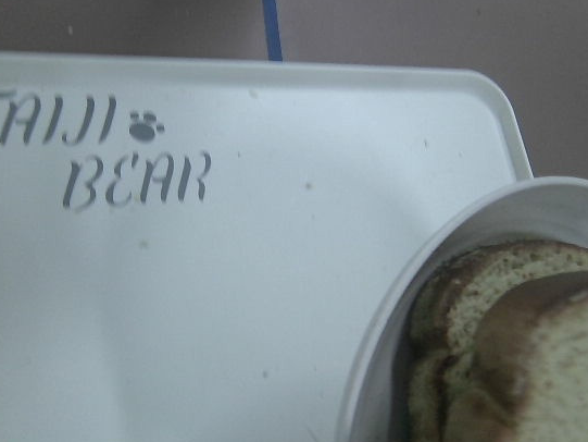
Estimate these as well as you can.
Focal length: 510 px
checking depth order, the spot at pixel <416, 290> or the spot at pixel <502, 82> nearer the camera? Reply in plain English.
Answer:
That's the spot at pixel <416, 290>.
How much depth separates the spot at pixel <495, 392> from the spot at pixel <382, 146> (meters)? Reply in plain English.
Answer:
0.221 meters, approximately.
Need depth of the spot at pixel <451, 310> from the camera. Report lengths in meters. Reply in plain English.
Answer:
Looks like 0.157 meters.
